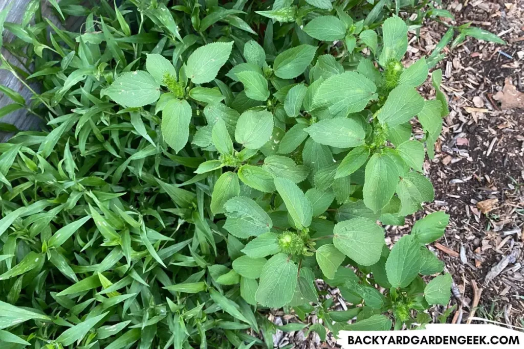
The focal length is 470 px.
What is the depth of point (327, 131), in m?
0.44
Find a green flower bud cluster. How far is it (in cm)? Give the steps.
Pixel: (296, 243)
Edges: (278, 240), (313, 245)
Apparent size = sqrt((313 - 278)**2 + (245 - 240)**2) = 35 px
Physical size ~ 3.7 cm
Distance = focal length * physical size / apparent size = 470 * 3.7 / 35 = 49.7 cm
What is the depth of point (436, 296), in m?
0.49
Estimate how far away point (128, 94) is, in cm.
48.4
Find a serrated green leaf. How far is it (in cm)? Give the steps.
Pixel: (345, 92)
Edges: (313, 98), (376, 87)
Apparent size = sqrt((376 - 313)**2 + (98 - 87)**2) = 64 px
Physical size ~ 6.2 cm
Distance = focal length * physical size / apparent size = 470 * 6.2 / 64 = 45.5 cm
